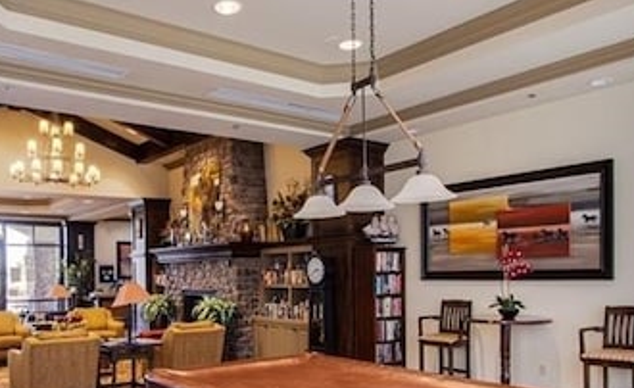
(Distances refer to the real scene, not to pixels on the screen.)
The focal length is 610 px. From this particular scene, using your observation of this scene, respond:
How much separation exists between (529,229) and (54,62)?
4.62 metres

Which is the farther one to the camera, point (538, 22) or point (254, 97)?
point (254, 97)

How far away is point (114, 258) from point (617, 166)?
1283cm

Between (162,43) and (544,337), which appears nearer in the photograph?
(162,43)

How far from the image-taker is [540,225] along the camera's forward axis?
612cm

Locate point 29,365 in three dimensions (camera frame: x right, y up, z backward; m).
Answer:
(-2.95, -1.76, -5.84)

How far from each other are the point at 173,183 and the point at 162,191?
0.28 meters

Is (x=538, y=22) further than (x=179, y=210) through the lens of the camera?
No

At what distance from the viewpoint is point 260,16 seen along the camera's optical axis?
4.70 metres

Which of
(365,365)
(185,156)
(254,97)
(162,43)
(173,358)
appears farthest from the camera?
(185,156)

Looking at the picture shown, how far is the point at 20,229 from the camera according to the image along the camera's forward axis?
1495cm

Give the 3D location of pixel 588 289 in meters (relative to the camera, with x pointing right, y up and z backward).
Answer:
(2.47, -0.89, -5.73)

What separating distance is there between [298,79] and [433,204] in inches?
90.6

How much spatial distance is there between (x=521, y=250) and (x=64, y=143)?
7217mm

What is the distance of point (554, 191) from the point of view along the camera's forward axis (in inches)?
238

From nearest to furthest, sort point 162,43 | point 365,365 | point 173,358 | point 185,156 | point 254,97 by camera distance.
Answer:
point 365,365 < point 162,43 < point 254,97 < point 173,358 < point 185,156

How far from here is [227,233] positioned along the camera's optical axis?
31.5ft

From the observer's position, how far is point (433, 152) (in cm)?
718

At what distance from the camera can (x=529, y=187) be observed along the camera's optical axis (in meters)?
6.22

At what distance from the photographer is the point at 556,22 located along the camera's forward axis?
14.8 ft

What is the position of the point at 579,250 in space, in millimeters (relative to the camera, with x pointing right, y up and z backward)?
(2401, -544, -5810)

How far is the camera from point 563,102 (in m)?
6.03

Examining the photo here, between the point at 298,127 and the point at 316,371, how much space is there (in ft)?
11.0
